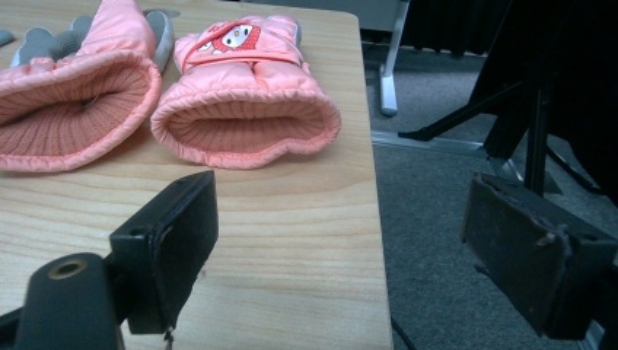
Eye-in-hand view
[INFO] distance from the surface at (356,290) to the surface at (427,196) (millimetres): 1007
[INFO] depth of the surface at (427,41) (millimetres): 1991
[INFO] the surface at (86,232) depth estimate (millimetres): 145
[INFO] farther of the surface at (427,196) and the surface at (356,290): surface at (427,196)
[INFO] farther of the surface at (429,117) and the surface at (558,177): surface at (429,117)
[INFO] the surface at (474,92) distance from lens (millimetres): 1184
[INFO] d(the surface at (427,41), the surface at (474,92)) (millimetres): 978
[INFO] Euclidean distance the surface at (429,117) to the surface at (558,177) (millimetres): 532
